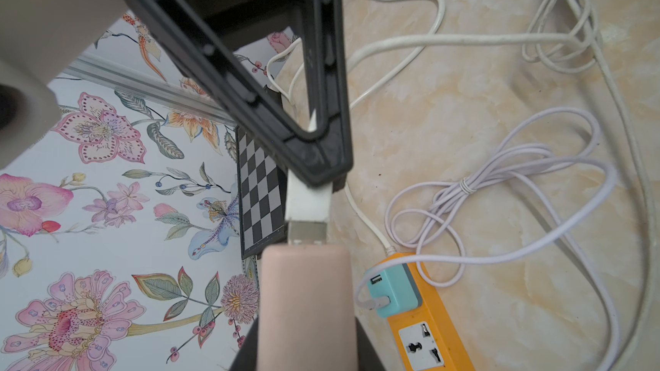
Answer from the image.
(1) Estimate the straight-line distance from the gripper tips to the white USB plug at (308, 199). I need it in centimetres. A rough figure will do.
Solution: 5 cm
